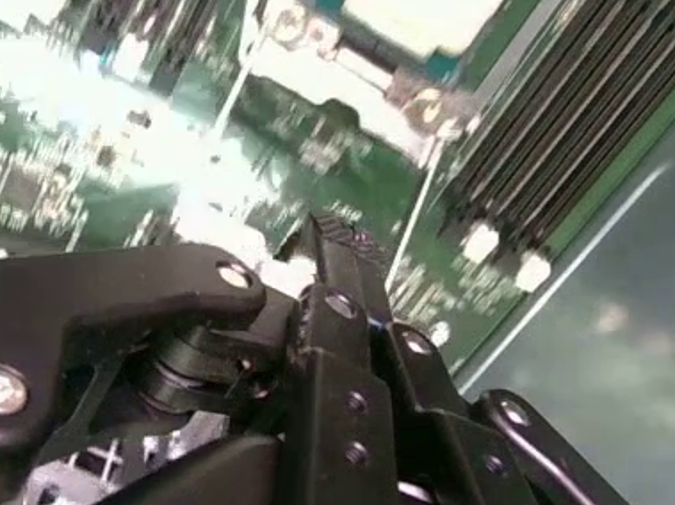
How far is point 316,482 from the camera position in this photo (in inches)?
2.86

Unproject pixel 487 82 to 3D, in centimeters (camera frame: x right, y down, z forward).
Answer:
(4.3, -4.9, 21.1)

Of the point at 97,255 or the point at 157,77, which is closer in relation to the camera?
the point at 97,255

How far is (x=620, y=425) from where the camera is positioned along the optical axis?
18.6 cm

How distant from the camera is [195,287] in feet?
0.344

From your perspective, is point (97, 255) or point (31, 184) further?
point (31, 184)

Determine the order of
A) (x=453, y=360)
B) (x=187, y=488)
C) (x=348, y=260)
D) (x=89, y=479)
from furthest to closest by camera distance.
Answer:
1. (x=453, y=360)
2. (x=89, y=479)
3. (x=348, y=260)
4. (x=187, y=488)

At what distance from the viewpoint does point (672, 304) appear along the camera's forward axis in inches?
7.52

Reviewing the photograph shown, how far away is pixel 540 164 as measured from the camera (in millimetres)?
225

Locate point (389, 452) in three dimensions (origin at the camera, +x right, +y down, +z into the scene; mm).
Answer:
(6, 25, 86)

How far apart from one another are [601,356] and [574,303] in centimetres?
2.6

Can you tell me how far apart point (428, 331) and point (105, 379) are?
166 mm

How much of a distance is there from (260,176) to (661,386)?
4.98 inches

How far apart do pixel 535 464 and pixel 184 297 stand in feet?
0.195

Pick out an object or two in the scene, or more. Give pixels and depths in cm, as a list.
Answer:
- cpu cover [421, 88]: 20.7 cm

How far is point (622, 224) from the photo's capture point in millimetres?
226

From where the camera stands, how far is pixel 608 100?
21.6 cm

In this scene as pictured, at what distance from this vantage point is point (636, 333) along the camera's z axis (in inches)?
7.78
